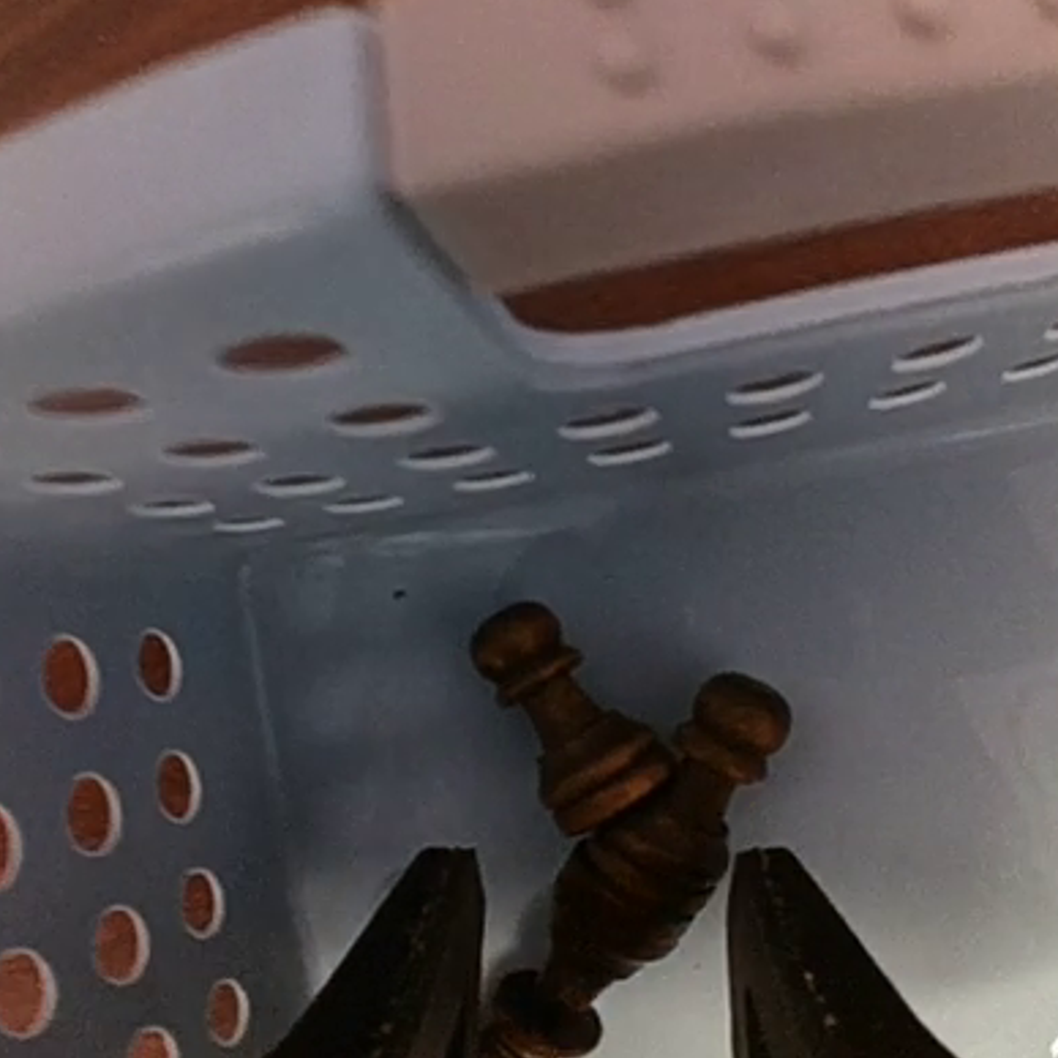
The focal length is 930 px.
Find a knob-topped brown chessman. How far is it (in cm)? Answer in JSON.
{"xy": [603, 764], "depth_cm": 10.0}
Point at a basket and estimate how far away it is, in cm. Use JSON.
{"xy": [148, 437], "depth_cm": 6.3}
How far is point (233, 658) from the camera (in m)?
0.114
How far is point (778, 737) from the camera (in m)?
0.100
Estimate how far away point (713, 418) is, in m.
0.088
